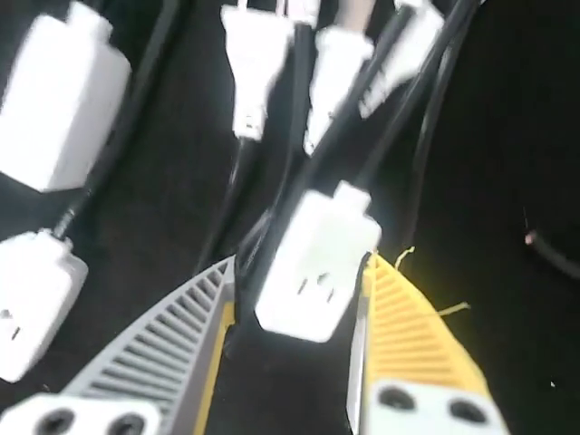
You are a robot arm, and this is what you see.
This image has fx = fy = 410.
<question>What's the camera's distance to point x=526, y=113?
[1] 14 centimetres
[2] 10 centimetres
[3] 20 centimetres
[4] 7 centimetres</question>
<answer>[1] 14 centimetres</answer>
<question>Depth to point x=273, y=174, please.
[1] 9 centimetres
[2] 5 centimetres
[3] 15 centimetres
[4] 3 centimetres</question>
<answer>[3] 15 centimetres</answer>
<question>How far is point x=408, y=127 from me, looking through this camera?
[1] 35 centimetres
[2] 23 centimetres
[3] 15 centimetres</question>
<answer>[3] 15 centimetres</answer>
